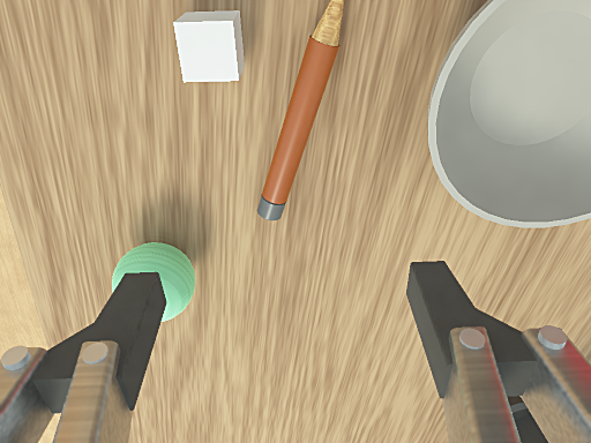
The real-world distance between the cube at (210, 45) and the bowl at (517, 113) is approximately 138 millimeters.
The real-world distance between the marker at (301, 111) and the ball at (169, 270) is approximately 103 millimeters.
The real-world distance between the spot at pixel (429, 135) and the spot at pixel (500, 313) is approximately 158 millimeters.
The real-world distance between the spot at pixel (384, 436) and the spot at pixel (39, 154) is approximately 318 millimeters.
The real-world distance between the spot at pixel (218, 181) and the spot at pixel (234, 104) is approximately 42 millimeters.
